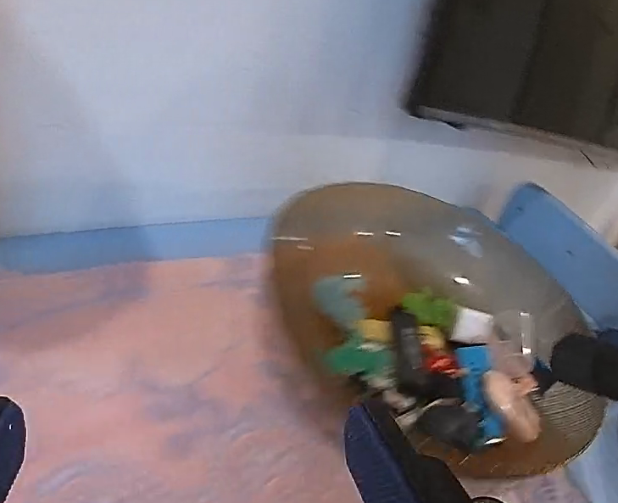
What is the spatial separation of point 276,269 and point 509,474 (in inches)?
7.27

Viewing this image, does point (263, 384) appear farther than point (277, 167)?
No

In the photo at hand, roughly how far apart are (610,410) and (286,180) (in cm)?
40.1

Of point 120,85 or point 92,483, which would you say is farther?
point 120,85

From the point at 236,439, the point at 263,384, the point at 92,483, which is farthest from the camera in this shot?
the point at 263,384

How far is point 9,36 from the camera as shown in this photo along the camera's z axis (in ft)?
0.910

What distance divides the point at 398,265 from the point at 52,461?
298 mm

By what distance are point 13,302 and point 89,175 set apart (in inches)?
5.14

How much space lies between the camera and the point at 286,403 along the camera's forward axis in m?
0.318

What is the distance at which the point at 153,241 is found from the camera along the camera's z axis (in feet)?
1.383

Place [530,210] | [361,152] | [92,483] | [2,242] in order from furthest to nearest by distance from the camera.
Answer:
1. [530,210]
2. [361,152]
3. [2,242]
4. [92,483]

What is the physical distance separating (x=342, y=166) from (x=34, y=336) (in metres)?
0.346

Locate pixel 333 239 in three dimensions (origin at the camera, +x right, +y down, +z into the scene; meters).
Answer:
(0.018, -0.009, 0.389)

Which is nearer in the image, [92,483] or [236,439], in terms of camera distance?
[92,483]

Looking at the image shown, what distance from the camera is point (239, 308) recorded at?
36.9cm

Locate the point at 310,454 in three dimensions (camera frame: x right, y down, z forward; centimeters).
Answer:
(0.5, 11.8, 29.2)

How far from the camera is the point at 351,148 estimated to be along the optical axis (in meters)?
0.516

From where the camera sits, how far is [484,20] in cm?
36.4

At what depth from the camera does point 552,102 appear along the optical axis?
478 mm

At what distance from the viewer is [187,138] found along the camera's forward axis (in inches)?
16.01

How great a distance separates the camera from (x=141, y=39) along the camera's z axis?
0.334 meters

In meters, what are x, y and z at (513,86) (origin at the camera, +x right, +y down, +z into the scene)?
(0.189, -0.144, 0.427)

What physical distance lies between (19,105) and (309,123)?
25.3 centimetres
